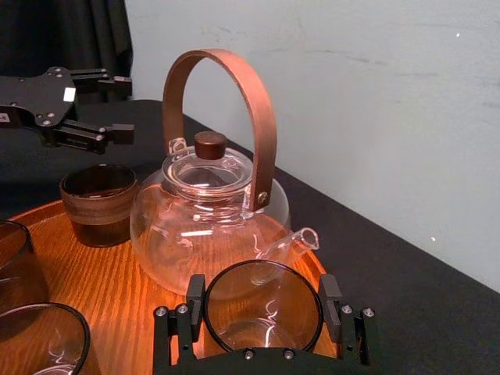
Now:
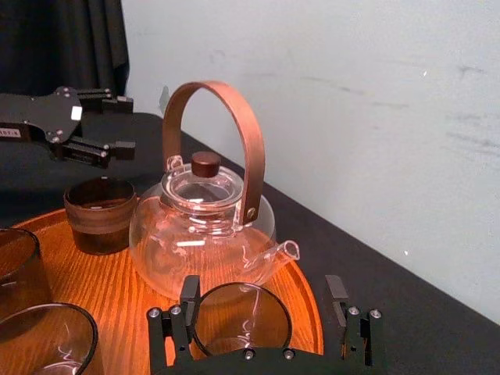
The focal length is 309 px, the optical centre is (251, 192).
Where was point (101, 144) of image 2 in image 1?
[96, 127]
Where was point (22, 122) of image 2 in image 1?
[10, 105]
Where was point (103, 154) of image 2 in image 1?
[99, 137]
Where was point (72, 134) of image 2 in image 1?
[64, 117]
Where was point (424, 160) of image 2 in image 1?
[455, 136]
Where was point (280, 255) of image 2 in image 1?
[296, 244]
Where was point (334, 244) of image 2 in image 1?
[353, 231]
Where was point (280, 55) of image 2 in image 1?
[290, 27]
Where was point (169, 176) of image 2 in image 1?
[172, 160]
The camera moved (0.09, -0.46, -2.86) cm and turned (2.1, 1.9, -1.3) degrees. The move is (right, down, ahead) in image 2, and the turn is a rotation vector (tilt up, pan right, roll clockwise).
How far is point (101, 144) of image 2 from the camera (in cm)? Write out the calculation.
Same point in image 1: (96, 127)
Lens distortion: small
Without the rotation = (96, 127) rotated by (-2.1, -1.9, 1.3) degrees = (86, 134)
Disparity in x = 86 - 101 = -15 px
Pixels from centre = 86 - 251 = -165 px
Depth = (focal length × move right - pixels from centre × move ahead) / disparity = (309 × 0.09 - (-165) × (-2.86)) / (-15) = (27.81 - 471.9) / (-15) = -444.09 / (-15) = 29.6 cm
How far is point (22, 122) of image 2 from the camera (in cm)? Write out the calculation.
Same point in image 1: (10, 105)
Lens distortion: small
Without the rotation = (10, 105) rotated by (-2.1, -1.9, 1.3) degrees = (-2, 109)
Disparity in x = -2 - 22 = -24 px
Pixels from centre = -2 - 251 = -253 px
Depth = (focal length × move right - pixels from centre × move ahead) / disparity = (309 × 0.09 - (-253) × (-2.86)) / (-24) = (27.81 - 723.58) / (-24) = -695.77 / (-24) = 29.0 cm
